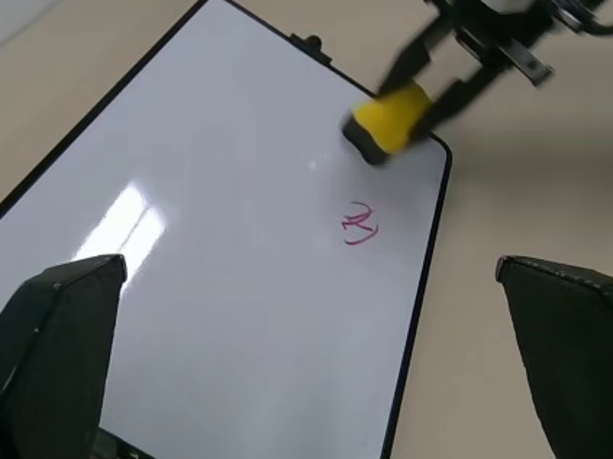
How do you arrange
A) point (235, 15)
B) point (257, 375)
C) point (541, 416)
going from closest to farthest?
point (541, 416), point (257, 375), point (235, 15)

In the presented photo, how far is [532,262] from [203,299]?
19.2 centimetres

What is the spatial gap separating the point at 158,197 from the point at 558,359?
0.227 m

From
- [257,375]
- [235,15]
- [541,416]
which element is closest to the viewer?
[541,416]

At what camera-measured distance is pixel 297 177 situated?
334 millimetres

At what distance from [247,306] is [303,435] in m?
0.065

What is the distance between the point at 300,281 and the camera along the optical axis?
0.298 metres

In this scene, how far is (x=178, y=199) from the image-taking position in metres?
0.286

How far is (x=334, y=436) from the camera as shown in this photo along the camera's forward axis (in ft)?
0.875

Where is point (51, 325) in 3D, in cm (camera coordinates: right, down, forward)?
(-3.1, 1.2, 6.8)

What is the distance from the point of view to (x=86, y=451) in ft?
0.258

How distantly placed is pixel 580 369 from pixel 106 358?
7.2 cm

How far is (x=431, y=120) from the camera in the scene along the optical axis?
0.338m

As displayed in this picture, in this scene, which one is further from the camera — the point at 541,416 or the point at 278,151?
the point at 278,151

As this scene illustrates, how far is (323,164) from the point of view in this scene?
1.143 feet

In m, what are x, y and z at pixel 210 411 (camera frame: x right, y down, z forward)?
(-0.042, 0.080, 0.244)

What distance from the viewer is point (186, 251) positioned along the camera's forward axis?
0.274 meters

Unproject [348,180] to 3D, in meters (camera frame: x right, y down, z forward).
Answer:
(0.025, -0.030, 0.352)

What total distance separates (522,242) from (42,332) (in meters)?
0.331

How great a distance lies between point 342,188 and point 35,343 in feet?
0.947

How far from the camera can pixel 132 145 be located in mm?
288

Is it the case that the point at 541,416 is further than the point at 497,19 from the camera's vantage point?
No

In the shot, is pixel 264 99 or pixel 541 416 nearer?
pixel 541 416
